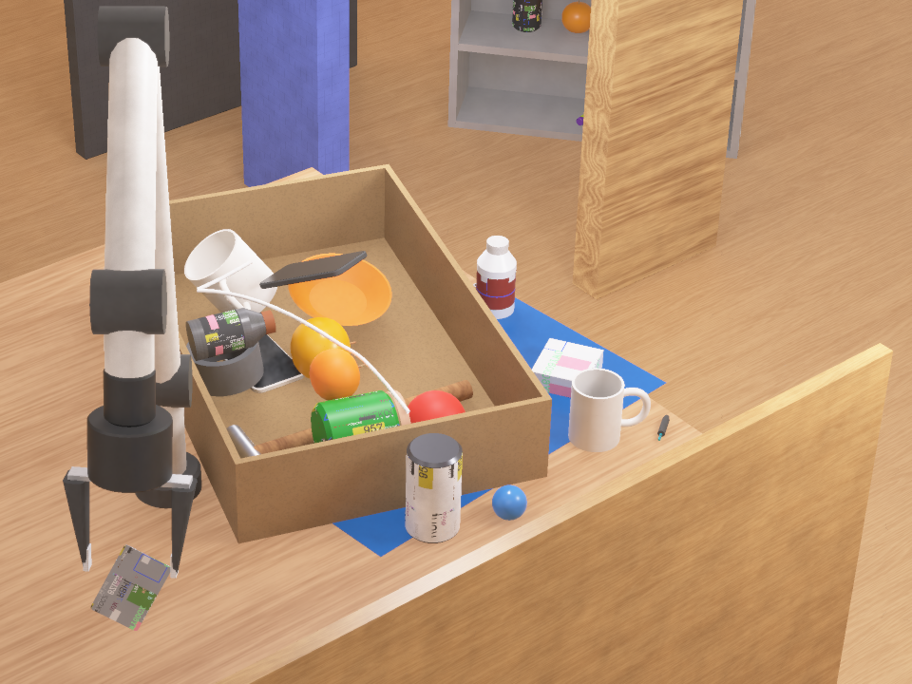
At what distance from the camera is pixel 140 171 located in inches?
85.85

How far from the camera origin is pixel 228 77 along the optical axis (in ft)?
15.52

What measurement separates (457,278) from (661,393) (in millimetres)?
1113

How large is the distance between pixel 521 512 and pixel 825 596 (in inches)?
15.24

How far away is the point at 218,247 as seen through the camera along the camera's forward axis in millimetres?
3010

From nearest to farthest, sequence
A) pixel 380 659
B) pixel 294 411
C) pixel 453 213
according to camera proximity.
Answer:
pixel 380 659 < pixel 294 411 < pixel 453 213

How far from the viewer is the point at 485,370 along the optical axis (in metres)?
2.88

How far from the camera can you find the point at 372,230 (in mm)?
3191

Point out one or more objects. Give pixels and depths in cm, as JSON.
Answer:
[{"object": "mug", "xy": [224, 260], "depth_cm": 302.4}, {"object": "can", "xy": [433, 487], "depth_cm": 259.2}]

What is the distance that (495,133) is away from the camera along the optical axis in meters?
4.72

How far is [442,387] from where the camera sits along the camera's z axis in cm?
286.6

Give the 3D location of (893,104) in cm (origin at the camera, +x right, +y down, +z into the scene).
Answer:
(96.7, -52.4, 487.9)

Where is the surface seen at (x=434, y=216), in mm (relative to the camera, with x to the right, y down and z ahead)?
(-43, -253, 4440)

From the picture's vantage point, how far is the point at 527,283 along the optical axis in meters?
4.25

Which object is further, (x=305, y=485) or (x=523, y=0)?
(x=523, y=0)

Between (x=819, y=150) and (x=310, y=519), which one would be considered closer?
(x=310, y=519)

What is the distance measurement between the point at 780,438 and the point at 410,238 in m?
0.80

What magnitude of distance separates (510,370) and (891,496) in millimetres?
1178
